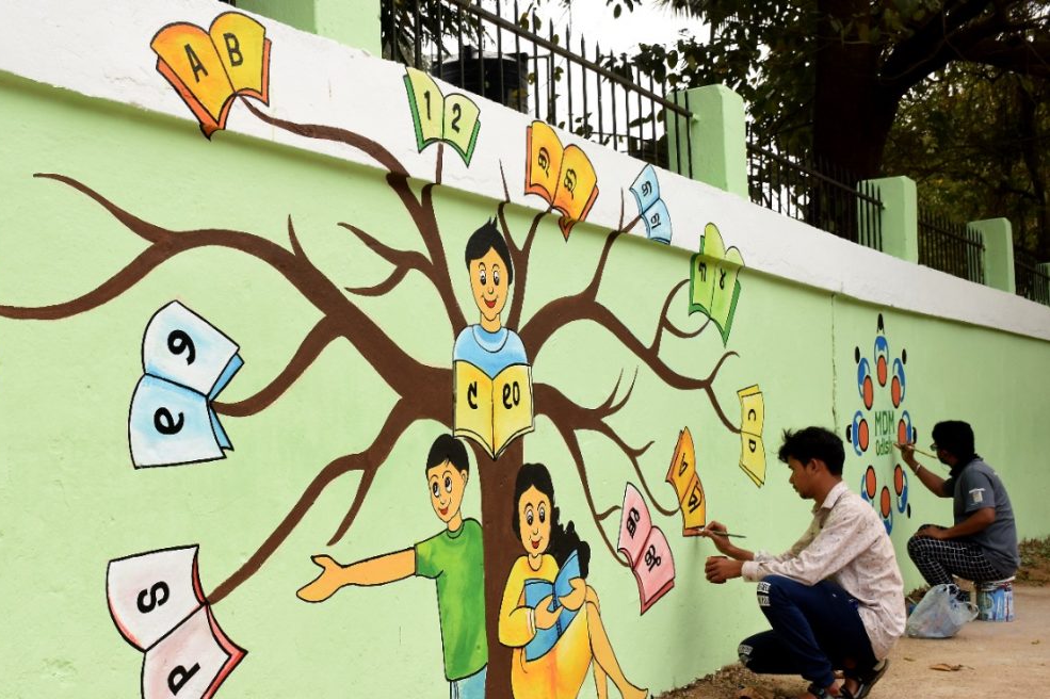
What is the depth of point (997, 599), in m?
7.332
